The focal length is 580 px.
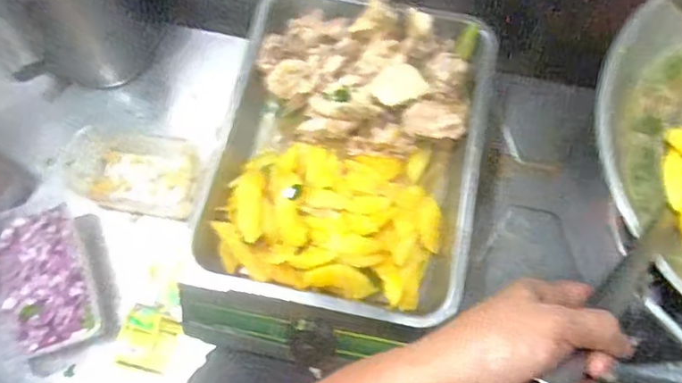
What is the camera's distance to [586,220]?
2.000ft

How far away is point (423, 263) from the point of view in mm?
560

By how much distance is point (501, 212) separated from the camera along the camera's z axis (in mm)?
630

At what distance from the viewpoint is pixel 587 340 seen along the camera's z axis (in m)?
0.317

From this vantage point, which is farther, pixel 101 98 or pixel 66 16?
pixel 101 98

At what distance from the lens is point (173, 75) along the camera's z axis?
831mm

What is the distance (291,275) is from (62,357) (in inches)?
12.51

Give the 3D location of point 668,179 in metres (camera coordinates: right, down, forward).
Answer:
(0.279, -0.011, 0.488)

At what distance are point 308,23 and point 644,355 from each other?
19.60 inches

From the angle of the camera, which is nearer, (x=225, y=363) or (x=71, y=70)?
(x=225, y=363)

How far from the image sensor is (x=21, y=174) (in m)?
0.755

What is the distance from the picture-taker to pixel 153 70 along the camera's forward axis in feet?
2.739

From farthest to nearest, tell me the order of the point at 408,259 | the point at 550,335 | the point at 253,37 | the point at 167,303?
the point at 167,303 → the point at 253,37 → the point at 408,259 → the point at 550,335

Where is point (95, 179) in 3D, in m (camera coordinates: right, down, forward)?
(-0.308, -0.015, 0.750)

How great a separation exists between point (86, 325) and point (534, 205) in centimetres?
51.3

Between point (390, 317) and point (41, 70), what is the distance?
1.815 feet

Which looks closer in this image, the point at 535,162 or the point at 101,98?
the point at 535,162

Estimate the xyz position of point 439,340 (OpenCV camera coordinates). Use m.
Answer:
(0.055, 0.083, 0.321)

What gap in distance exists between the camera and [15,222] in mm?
697

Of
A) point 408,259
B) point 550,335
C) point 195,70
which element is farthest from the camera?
point 195,70

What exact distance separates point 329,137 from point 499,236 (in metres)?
0.209

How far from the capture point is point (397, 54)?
0.631m

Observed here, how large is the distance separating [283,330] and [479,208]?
9.77 inches
